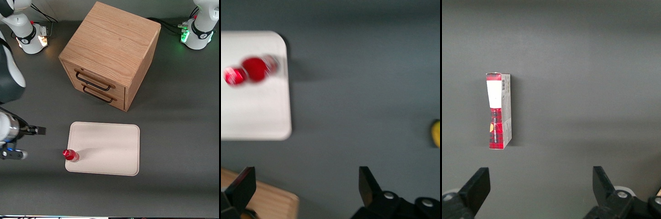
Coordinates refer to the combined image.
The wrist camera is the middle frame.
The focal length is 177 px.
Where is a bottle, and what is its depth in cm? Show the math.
Location: (252, 69)
Edge pixels: (249, 57), (252, 82)
Size in the image = √((252 − 249)² + (82 − 57)²) = 25 px
True size ≈ 4.2 cm
Depth = focal length × true size ÷ size in the image = 177 × 4.2 ÷ 25 = 29.7 cm
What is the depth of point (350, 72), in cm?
41.7
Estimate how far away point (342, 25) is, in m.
0.385
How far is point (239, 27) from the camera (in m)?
0.388
